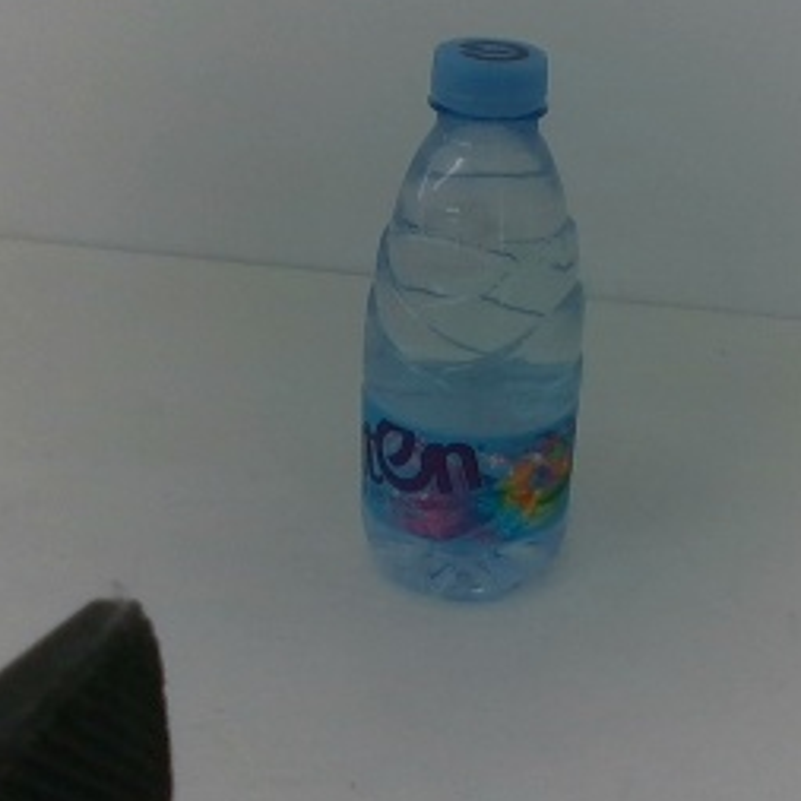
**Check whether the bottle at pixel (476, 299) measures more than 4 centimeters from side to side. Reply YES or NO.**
YES

